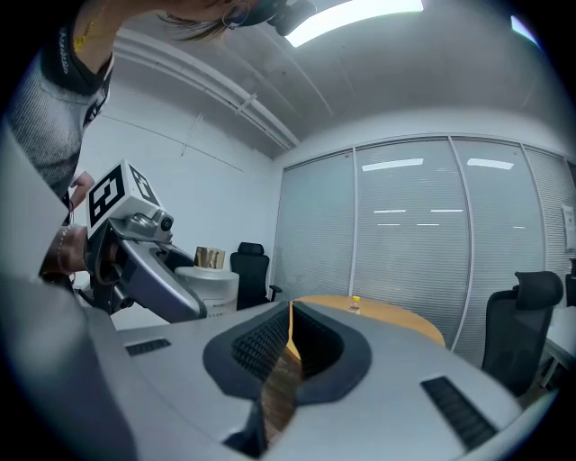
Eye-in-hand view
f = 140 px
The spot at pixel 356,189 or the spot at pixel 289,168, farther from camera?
The spot at pixel 289,168
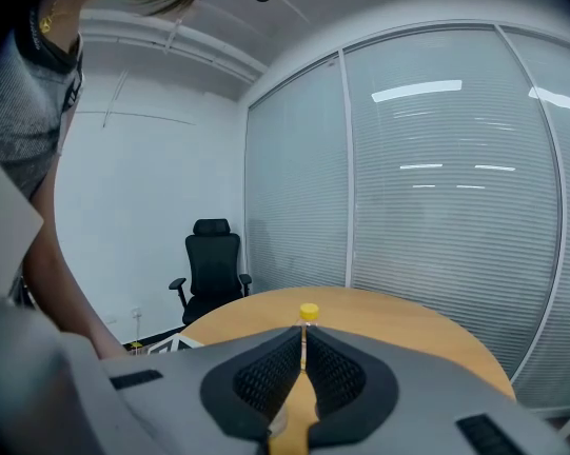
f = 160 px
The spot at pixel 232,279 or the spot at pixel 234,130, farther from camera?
The spot at pixel 234,130
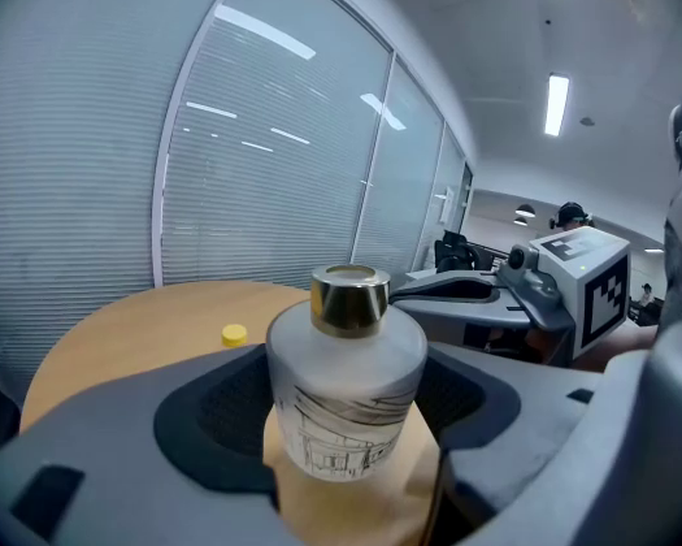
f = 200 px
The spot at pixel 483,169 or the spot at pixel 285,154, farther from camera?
The spot at pixel 483,169
